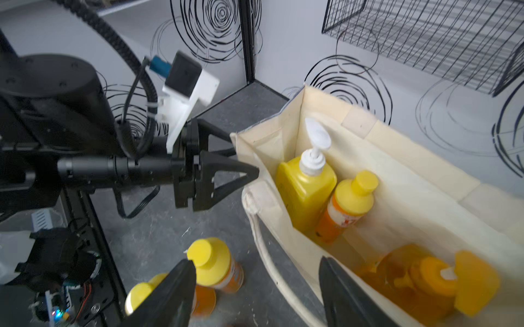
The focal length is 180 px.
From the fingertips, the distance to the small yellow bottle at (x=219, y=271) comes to 16.0 centimeters.
